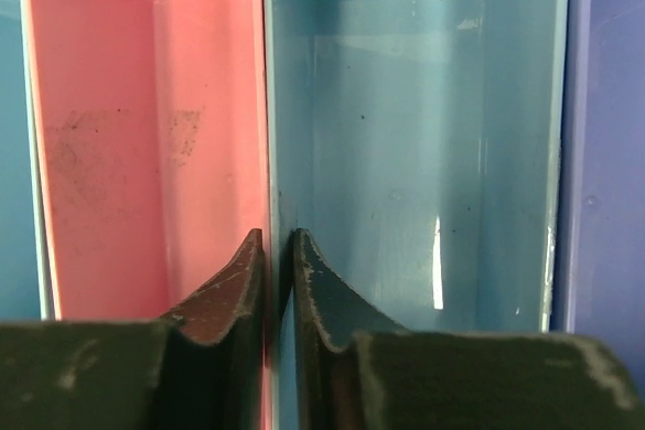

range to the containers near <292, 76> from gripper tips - 0.054 m
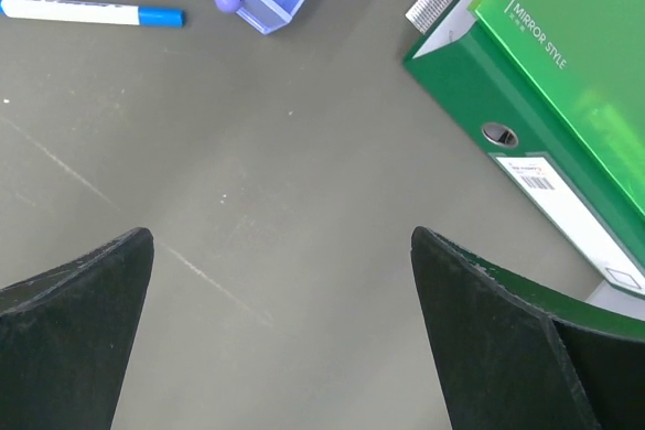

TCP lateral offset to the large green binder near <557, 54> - right 0.177 m
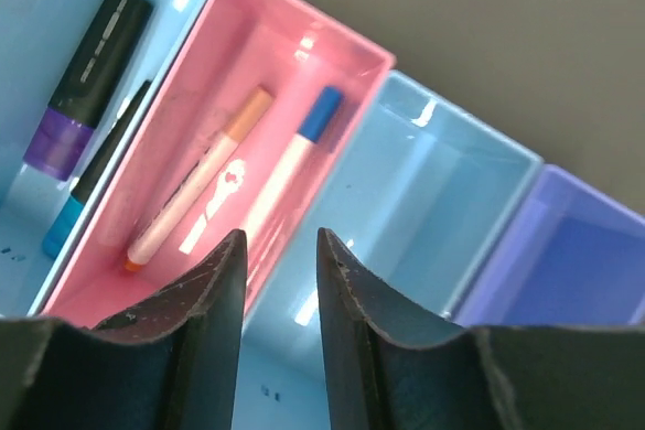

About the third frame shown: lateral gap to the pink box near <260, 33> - left 0.013 m
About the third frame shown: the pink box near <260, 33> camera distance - 0.232 m
